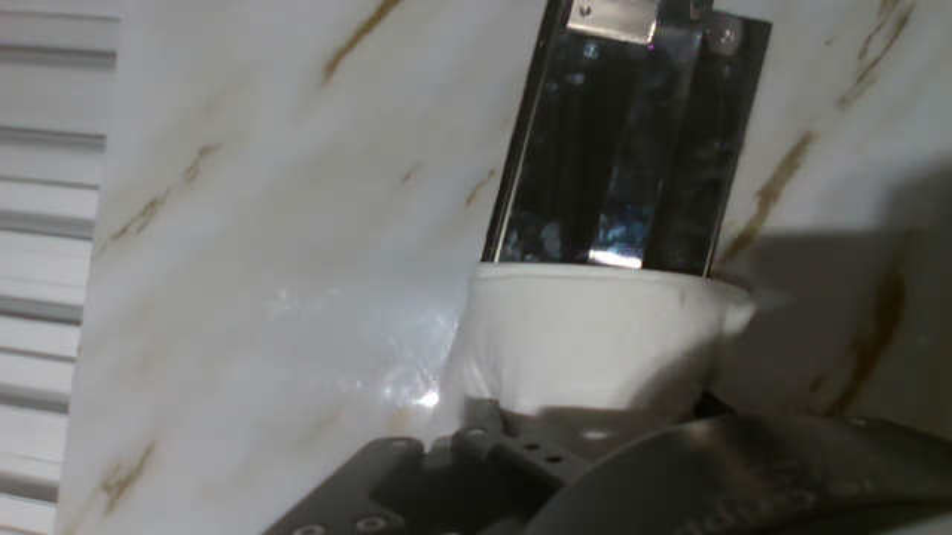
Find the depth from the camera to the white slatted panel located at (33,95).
14.2in
